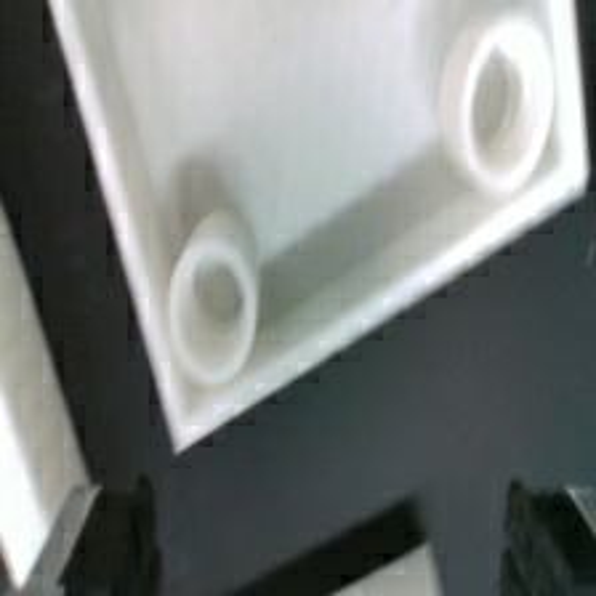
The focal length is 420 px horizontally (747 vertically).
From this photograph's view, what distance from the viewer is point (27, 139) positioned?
6.95 inches

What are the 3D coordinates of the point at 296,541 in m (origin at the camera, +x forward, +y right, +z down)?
(0.216, -0.003, 0.072)

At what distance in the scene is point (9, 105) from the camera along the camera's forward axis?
0.570 ft

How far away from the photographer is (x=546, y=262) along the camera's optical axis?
0.639 feet

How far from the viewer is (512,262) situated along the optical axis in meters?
0.193

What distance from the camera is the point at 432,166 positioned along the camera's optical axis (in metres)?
0.185

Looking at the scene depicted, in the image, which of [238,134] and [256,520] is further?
[256,520]

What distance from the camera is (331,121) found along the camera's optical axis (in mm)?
180

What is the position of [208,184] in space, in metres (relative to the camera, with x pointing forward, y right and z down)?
(0.183, -0.041, -0.027)

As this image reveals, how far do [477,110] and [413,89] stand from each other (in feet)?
0.099

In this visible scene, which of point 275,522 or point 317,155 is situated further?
point 275,522

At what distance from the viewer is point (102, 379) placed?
0.195 m

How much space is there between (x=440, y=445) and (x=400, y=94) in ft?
0.321

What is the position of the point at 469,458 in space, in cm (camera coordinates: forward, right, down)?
(21.0, 8.3, 4.6)

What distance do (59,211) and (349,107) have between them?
12.7 cm

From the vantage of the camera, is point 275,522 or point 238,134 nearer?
point 238,134

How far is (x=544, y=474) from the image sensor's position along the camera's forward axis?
0.216m

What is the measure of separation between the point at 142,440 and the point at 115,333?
3.2 centimetres

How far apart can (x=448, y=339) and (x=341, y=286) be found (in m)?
0.053

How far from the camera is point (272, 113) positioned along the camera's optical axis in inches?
7.02
